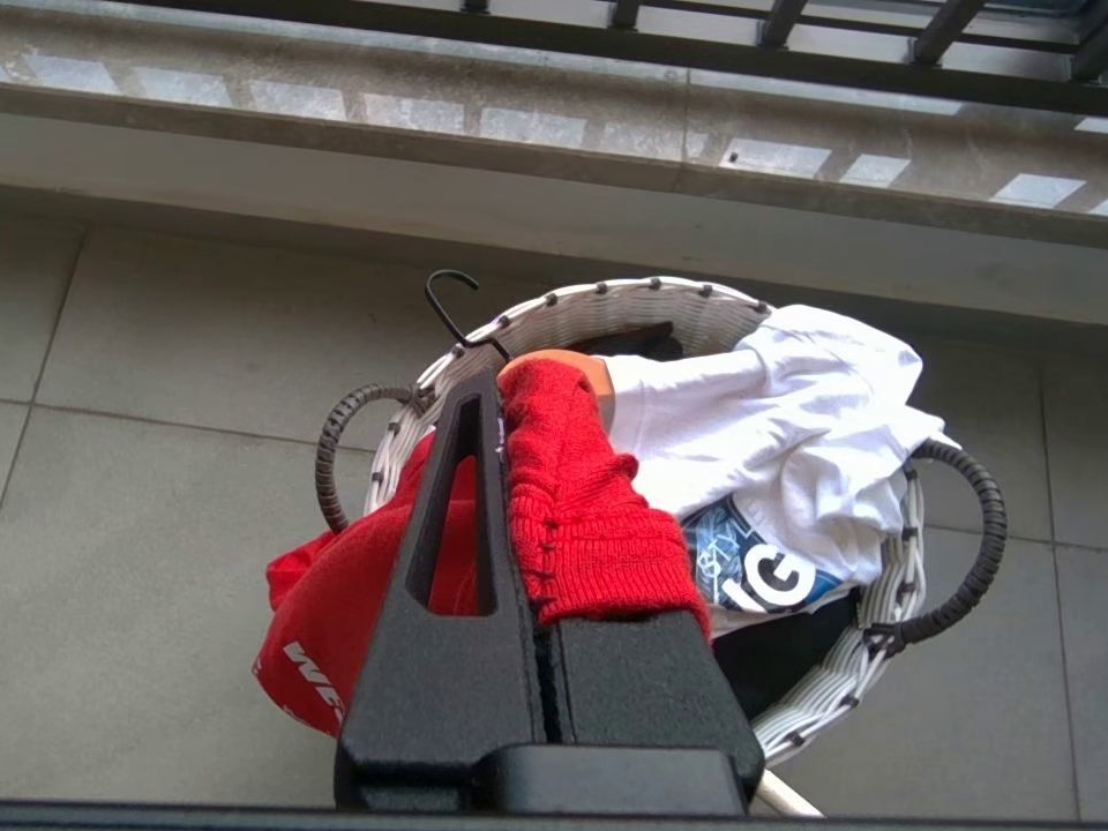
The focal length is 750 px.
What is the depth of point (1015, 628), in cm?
81.8
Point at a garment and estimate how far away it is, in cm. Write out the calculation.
Position in the image: (772, 431)
Edge pixels: (749, 334), (824, 601)
Span in pixels = √((824 - 749)² + (601 - 334)²) = 277 px
Real span ≈ 19.0 cm
Distance = focal length × real span / span in pixels = 750 × 19.0 / 277 = 51.4 cm
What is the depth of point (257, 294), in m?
0.941
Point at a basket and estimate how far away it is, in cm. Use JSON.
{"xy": [577, 313], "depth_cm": 58.4}
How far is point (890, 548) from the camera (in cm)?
51.2
